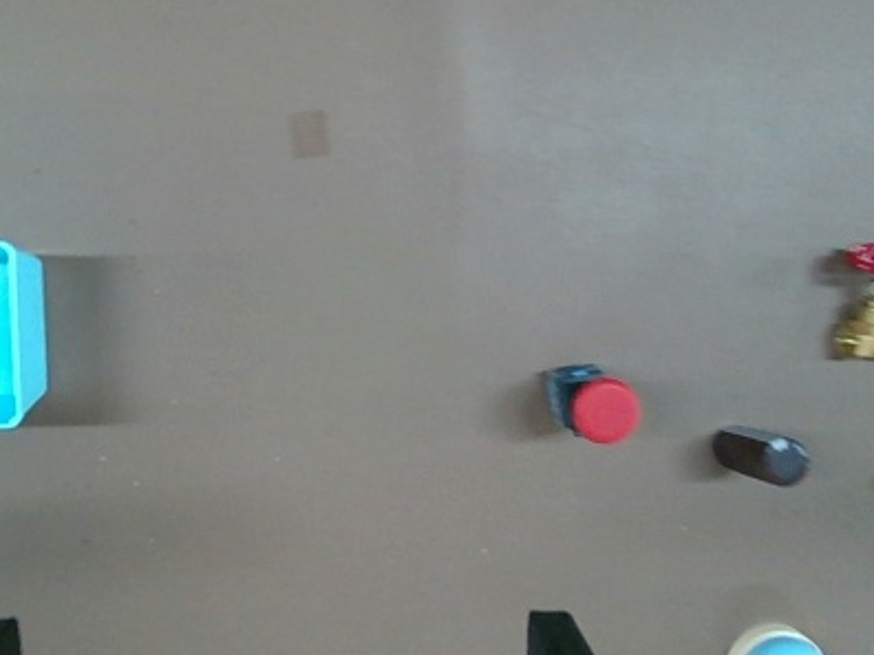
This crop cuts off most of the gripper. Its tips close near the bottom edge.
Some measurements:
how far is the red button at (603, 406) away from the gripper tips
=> ~36.6 centimeters
